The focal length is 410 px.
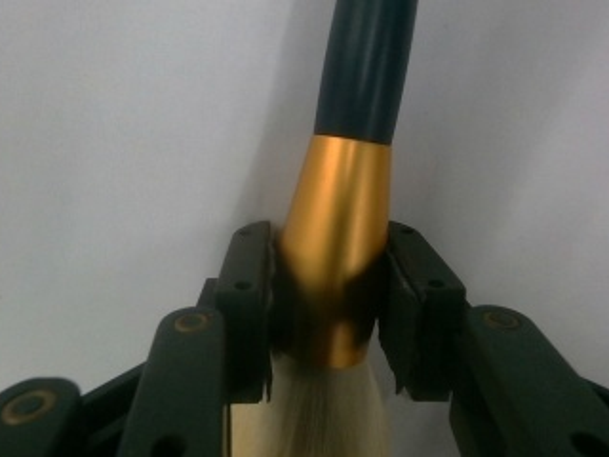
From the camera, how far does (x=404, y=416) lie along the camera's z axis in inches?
4.46

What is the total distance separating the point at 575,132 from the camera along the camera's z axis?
4.03 inches

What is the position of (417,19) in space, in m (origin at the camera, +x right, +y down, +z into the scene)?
(0.025, -0.047, 0.093)

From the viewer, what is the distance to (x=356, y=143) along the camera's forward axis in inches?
2.85

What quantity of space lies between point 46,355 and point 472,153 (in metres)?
0.12

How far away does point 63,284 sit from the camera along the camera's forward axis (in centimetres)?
10.5

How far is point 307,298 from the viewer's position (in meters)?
0.07

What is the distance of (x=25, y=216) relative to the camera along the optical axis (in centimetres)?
10.0

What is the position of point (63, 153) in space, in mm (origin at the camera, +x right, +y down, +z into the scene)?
(-58, -18, 96)

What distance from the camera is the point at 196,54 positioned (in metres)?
0.09

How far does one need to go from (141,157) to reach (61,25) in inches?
1.31

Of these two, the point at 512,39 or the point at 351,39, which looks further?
the point at 512,39

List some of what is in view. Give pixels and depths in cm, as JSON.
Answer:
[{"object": "ferrule", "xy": [335, 258], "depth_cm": 7.4}]

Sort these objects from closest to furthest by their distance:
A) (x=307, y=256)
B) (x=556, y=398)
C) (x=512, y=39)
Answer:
(x=556, y=398) < (x=307, y=256) < (x=512, y=39)

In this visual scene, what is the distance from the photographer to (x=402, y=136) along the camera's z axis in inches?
3.94

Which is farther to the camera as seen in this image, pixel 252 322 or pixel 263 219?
pixel 263 219

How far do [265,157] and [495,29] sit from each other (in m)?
0.06

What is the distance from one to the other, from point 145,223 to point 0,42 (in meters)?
0.05
